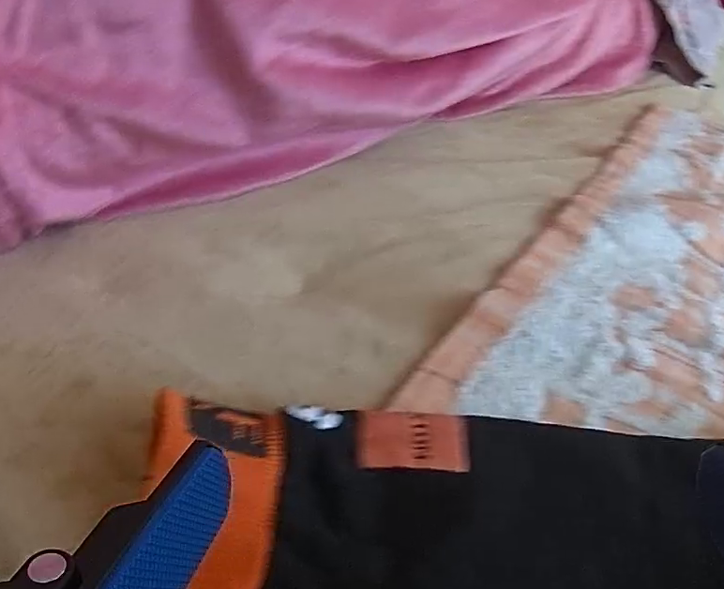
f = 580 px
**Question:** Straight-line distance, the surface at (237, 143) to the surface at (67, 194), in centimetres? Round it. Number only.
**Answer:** 10

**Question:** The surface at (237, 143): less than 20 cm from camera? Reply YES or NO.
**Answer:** NO.

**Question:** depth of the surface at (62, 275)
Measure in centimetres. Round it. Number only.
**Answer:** 29

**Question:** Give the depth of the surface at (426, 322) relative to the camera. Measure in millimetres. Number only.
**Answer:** 283

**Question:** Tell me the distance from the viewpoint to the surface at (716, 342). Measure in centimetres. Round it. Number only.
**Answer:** 28

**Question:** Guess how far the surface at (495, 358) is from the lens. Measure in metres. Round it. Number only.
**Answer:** 0.26

